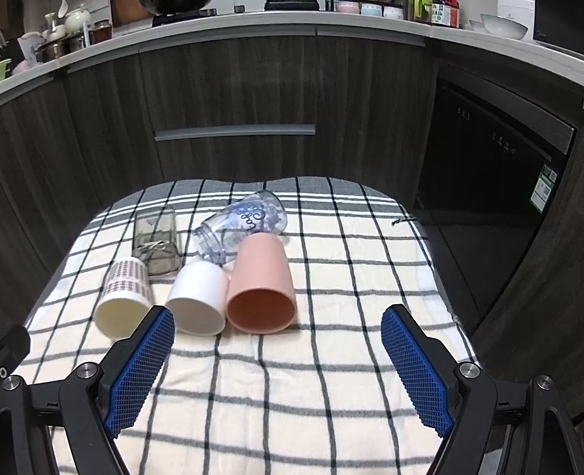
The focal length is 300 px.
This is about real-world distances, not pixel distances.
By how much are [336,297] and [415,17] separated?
1078 mm

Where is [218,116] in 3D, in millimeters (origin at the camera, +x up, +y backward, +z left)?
(415, -949, 249)

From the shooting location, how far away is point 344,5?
0.90 m

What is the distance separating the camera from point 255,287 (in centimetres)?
28.1

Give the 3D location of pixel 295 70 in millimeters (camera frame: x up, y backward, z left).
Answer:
(528, -843, -16)

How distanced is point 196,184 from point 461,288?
739mm

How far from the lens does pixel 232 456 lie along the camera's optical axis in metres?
0.21

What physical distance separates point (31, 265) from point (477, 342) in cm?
141.3

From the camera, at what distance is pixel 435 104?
0.84 metres

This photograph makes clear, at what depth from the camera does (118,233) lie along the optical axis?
455 millimetres

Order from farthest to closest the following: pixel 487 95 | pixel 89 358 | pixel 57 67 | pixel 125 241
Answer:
pixel 57 67
pixel 487 95
pixel 125 241
pixel 89 358

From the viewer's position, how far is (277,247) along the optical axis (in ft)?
1.15

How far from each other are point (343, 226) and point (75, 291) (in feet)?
1.40

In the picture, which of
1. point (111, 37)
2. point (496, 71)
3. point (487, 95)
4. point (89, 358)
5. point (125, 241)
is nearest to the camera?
point (89, 358)

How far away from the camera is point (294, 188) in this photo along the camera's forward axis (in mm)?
552

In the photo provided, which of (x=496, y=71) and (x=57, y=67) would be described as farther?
(x=57, y=67)

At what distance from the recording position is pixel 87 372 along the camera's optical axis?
0.212 feet

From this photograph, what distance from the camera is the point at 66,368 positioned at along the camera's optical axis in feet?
0.84

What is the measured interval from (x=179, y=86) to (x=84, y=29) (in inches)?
32.77

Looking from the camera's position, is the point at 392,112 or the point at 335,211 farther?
the point at 392,112

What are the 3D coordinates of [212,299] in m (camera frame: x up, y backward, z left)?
(-0.063, -0.289, 0.079)

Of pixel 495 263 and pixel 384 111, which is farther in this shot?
pixel 384 111

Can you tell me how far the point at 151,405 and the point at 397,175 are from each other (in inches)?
42.22
